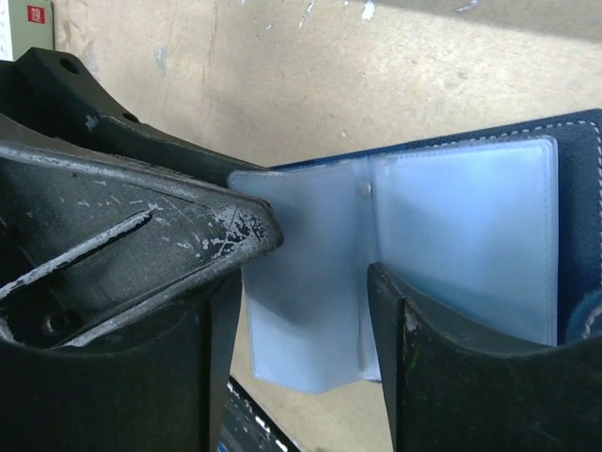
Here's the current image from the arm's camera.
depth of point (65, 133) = 0.142 m
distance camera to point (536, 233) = 0.102 m
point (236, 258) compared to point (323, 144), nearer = point (236, 258)
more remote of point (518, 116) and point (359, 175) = point (359, 175)
